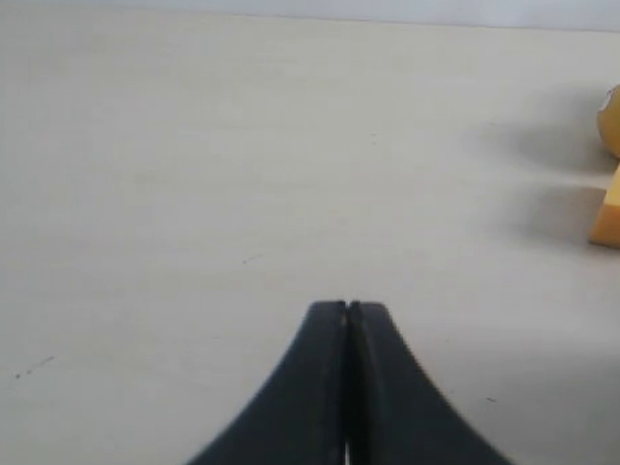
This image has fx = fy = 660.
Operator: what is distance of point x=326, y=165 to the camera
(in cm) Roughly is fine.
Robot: 46 centimetres
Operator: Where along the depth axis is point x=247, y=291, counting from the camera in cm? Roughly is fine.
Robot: 37 centimetres
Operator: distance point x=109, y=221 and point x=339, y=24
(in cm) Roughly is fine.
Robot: 35 centimetres
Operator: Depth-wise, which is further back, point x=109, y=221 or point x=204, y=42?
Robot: point x=204, y=42
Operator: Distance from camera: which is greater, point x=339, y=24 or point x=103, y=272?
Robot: point x=339, y=24
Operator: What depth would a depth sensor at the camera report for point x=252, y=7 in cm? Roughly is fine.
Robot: 66 centimetres
